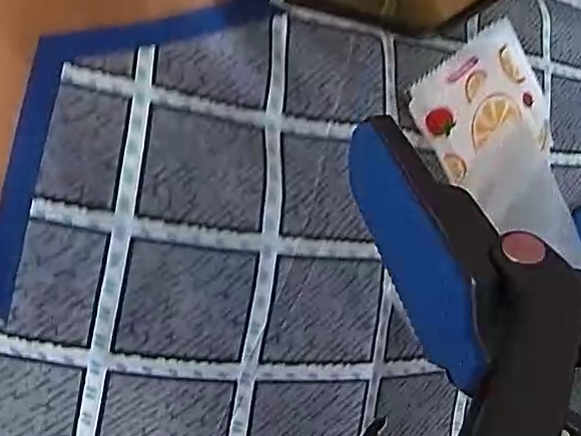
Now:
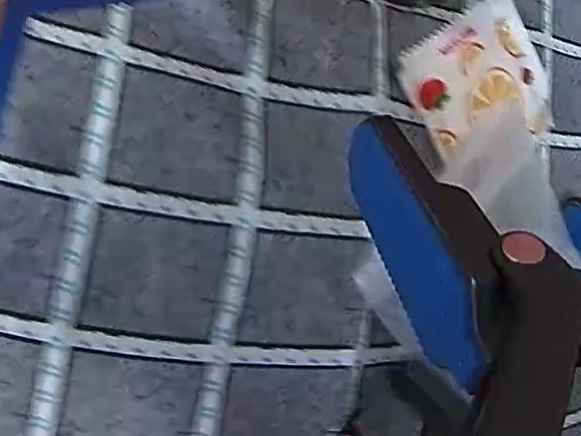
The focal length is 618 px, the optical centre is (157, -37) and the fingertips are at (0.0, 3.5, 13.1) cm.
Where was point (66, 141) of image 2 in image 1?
[100, 179]
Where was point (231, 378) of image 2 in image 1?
[258, 394]
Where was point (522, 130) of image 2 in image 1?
[525, 152]
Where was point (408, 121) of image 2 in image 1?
[416, 142]
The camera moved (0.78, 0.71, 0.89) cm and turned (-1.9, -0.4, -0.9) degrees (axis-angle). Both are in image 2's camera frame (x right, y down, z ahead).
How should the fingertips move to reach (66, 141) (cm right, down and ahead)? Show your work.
In image 1: (100, 179)
Lens distortion: small
With the camera's turn undone = (100, 179) rotated by (1.9, 0.4, 0.9) degrees = (102, 155)
Parallax in x = 102 - 66 = 36 px
Pixels from centre = 102 - 157 = -55 px
Depth = (focal length * move right - pixels from centre * move ahead) / parallax = (618 * 0.78 - (-55) * 0.89) / 36 = (482.04 - (-48.95)) / 36 = 530.99 / 36 = 14.7 cm
Right of the camera ~ -2.3 cm
Down from the camera ~ 4.4 cm
Offset = (right, down, depth) - fingertips = (-2.3, 4.4, 14.7) - (0.0, 3.5, 13.1) = (-2.3, 0.9, 1.6) cm
Between the fingers? maybe
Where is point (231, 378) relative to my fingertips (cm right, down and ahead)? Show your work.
In image 1: (258, 394)
Lens distortion: too large to triangulate
Estimated depth ~ 13.7 cm
Right of the camera ~ 2.0 cm
Down from the camera ~ 11.1 cm
Offset = (right, down, depth) - fingertips = (2.0, 11.1, 13.7) - (0.0, 3.5, 13.1) = (2.0, 7.6, 0.6) cm
Between the fingers? no
